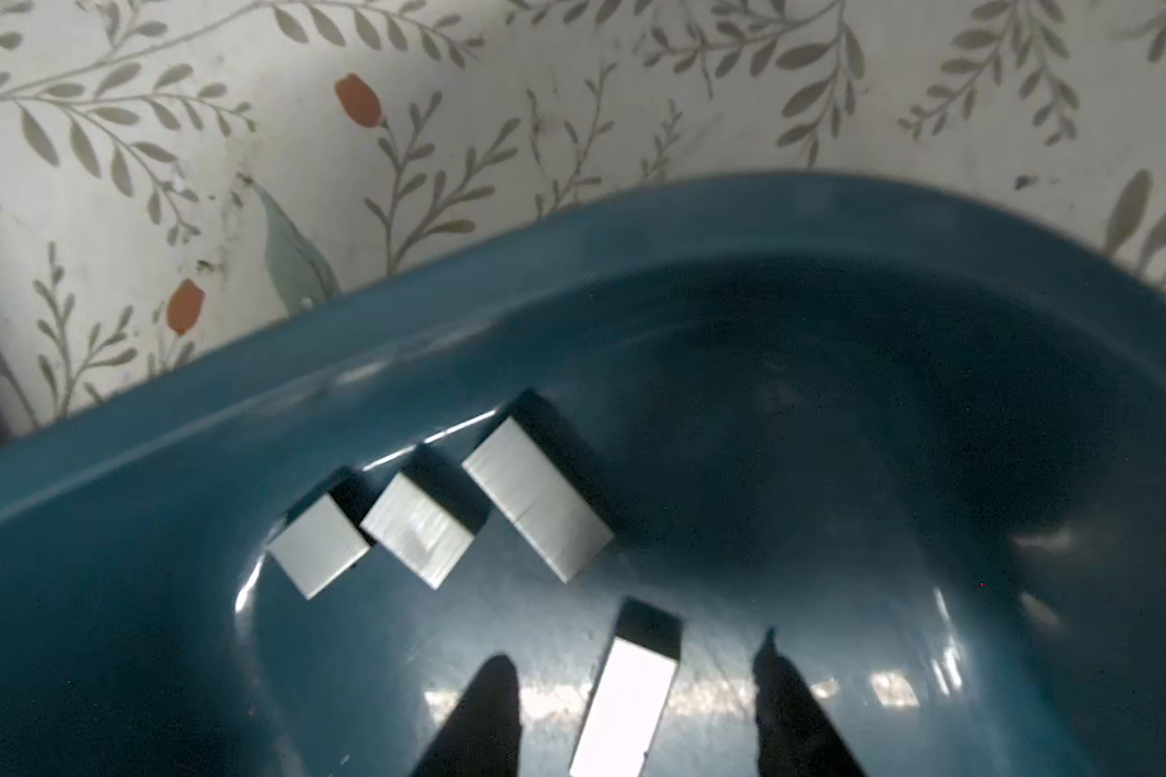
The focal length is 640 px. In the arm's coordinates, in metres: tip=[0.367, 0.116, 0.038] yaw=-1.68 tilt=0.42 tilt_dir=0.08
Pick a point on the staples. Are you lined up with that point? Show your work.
Staples: pixel (621, 705)
Where the gripper would land: (642, 620)
Gap right in the image ≈ -0.004 m
Gap up in the image ≈ -0.015 m
Image right, in the arm's axes = (cos(yaw), sin(yaw)) = (cos(-1.68), sin(-1.68)) = (-0.109, -0.994)
Image up, in the arm's axes = (-sin(yaw), cos(yaw)) = (0.994, -0.109)
Move = gap right × image right + gap up × image up = -0.004 × (-0.109, -0.994) + (-0.015) × (0.994, -0.109) = (-0.014, 0.006) m
Goal = tip + move = (0.367, 0.116) + (-0.014, 0.006) = (0.353, 0.122) m
Length of the move = √((-0.014)² + 0.006²) = 0.015 m
Lined up (within 0.02 m)? 0.015 < 0.02, so yes
